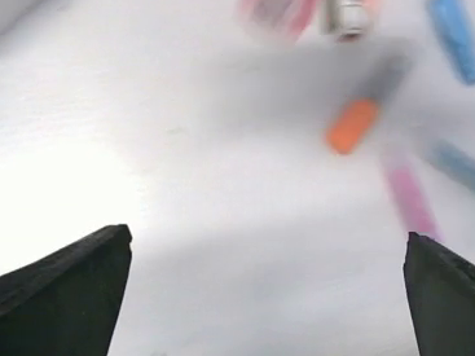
Q1. From the wrist camera view, how far is the orange highlighter near (x=350, y=128) from the fingertips?
Options: 14.8 cm | 26.3 cm
A1. 26.3 cm

Q2. Can you confirm the purple highlighter near (x=409, y=198) lies to the right of the end effector?
Options: Yes | No
A2. Yes

